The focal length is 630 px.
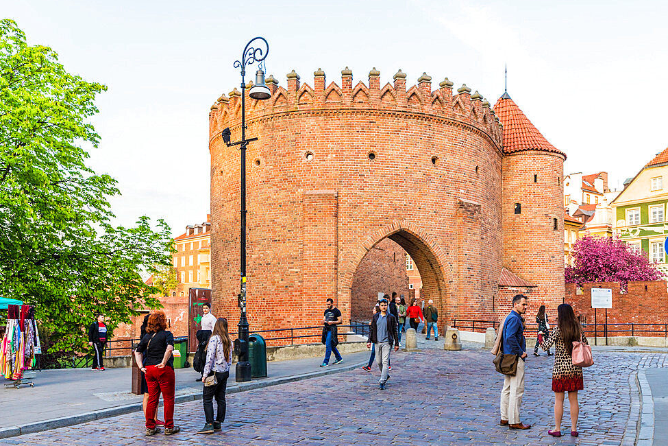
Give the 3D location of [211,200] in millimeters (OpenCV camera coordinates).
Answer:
(-5649, -1058, 29011)

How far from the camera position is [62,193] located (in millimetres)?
19563

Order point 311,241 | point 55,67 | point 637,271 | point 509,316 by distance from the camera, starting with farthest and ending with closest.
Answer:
point 637,271 > point 311,241 > point 55,67 > point 509,316

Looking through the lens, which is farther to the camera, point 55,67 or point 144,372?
point 55,67

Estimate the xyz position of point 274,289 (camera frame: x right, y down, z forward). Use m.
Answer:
(-2.31, 2.56, 24.39)

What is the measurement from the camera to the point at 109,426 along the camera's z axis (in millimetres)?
8735

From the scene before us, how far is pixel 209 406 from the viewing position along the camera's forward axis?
323 inches

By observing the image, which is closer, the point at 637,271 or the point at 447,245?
the point at 447,245

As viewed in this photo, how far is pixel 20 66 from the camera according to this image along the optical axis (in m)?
19.3

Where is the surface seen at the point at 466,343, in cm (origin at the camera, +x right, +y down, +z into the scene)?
(501, 455, 2381)

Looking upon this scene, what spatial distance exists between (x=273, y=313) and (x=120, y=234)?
20.9 feet

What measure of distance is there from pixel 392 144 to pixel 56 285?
1331cm

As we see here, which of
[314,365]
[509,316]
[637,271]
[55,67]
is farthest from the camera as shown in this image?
[637,271]

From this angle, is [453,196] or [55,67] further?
[453,196]

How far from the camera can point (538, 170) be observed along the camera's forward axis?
1190 inches

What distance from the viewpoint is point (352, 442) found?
7484mm

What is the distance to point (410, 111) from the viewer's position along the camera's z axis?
25.5 m

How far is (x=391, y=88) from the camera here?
2550 centimetres

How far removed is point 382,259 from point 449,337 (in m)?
18.7

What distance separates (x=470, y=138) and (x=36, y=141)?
17.0 m

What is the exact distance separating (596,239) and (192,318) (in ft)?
147

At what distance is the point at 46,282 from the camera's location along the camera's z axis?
19575mm

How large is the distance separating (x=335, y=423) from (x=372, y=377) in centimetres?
548
